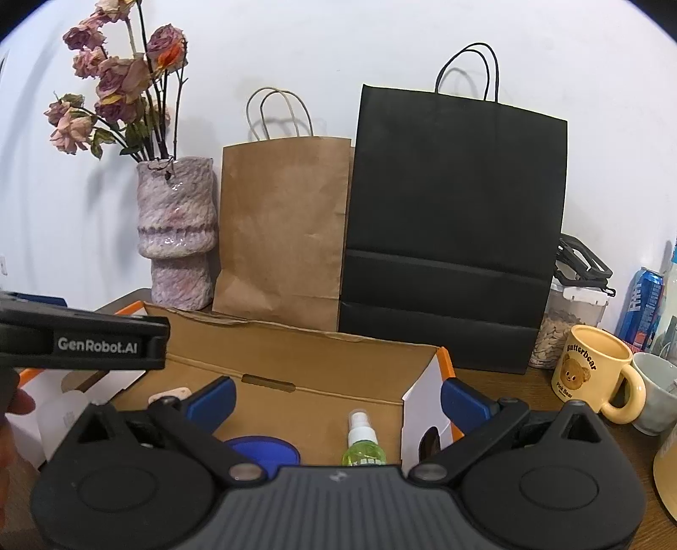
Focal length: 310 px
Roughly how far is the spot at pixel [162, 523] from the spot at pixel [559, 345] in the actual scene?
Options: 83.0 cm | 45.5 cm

45.5 cm

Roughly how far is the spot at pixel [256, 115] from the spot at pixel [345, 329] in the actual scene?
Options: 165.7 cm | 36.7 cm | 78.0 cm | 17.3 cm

36.7 cm

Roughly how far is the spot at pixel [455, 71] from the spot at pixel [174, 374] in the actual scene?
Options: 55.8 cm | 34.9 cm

55.8 cm

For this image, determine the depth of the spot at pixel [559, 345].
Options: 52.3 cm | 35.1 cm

35.1 cm

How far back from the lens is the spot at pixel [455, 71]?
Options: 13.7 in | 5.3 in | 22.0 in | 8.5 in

13.7 in

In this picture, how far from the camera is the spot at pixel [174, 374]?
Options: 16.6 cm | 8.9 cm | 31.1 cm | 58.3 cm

31.1 cm

